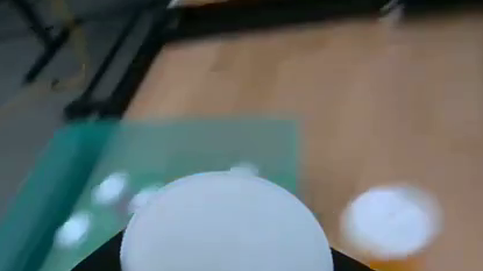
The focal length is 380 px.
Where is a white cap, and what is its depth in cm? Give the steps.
Location: (228, 266)
Endpoints: (122, 269), (332, 269)
Apparent span = 332 - 122 = 210 px
Physical span ≈ 4.2 cm
Depth = focal length · physical span / apparent span = 380 · 4.2 / 210 = 7.6 cm
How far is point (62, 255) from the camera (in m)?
0.369
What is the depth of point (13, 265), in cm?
34.2
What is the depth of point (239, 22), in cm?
51.6
